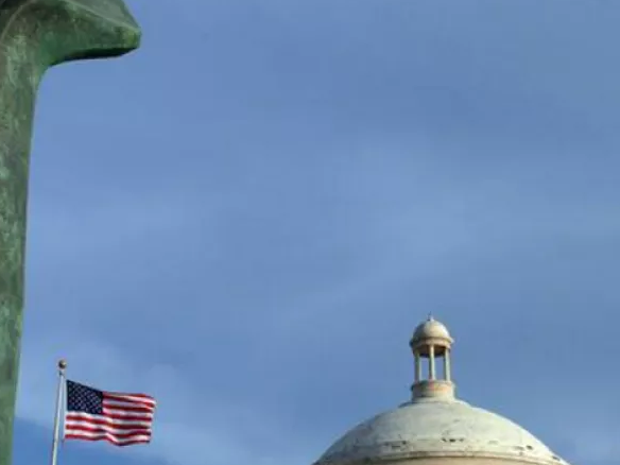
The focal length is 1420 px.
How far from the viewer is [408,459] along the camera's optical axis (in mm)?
67038

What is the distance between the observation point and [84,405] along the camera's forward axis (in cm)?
4244

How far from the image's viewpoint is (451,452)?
219 feet

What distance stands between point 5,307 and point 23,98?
1.41m

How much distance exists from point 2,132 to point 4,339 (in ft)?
4.25

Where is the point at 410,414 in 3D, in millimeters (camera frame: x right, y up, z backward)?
(5040, -9160, -70824)

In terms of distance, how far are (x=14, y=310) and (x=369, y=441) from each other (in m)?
61.8

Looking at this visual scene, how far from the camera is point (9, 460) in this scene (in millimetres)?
8595

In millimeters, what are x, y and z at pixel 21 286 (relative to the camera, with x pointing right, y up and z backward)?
(-1760, -332, -8860)

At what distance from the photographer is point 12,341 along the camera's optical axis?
8.71 meters

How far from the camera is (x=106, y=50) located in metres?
9.67

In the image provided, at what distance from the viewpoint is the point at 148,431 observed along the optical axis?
42.5 meters

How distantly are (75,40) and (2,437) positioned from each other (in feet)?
8.74

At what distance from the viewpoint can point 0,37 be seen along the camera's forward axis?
354 inches

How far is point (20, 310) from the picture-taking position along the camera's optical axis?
8.82 m

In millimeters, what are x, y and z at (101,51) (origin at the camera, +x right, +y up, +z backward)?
(-1383, 1204, -9638)

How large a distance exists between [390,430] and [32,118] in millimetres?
61351
